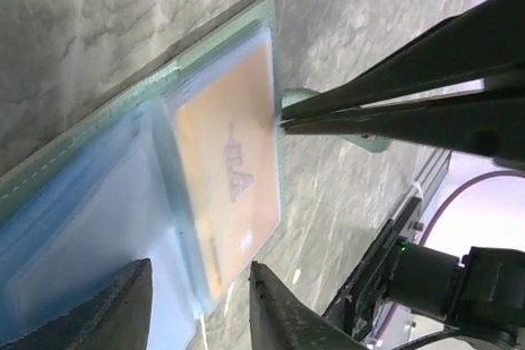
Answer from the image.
Q: aim check on the tan credit card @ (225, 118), tolerance 3.5 cm
Return a boolean.
A: true
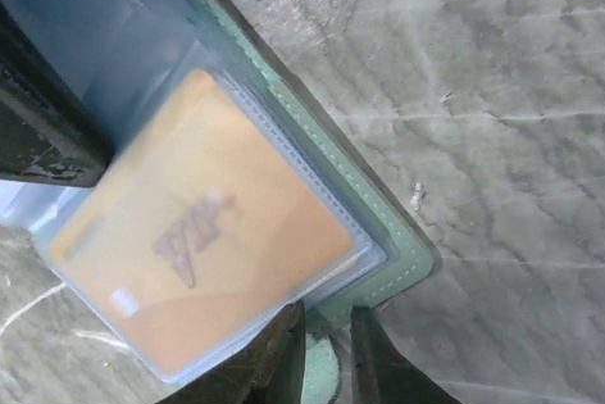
Q: aim check on the tan card, tolerance 5 cm
Return a boolean.
A: true
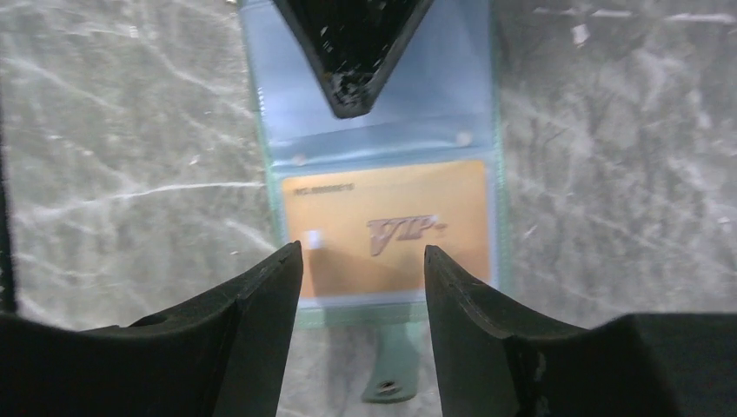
Q: aim check on the tan credit card, tolerance 1.9 cm
Return a boolean.
A: true
